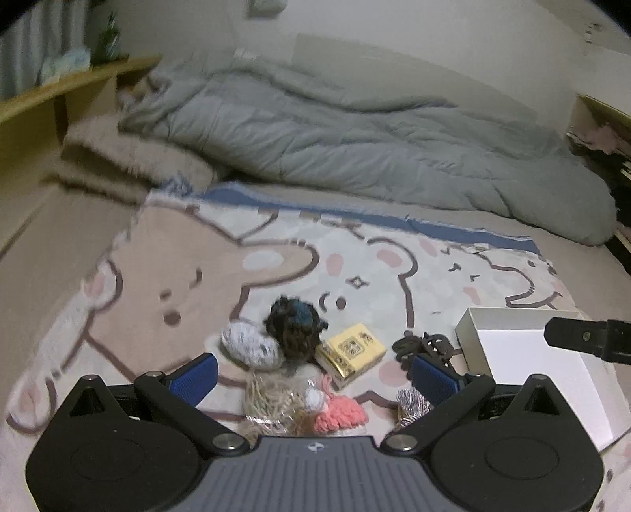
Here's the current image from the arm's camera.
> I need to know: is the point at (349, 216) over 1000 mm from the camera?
No
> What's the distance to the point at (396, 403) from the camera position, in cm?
Approximately 31.9 cm
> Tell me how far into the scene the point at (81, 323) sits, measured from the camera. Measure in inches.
Approximately 12.2 in
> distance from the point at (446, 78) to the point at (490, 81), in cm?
Approximately 23.3 cm
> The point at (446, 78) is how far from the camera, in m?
Approximately 0.894 m
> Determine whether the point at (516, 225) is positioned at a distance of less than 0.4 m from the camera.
No
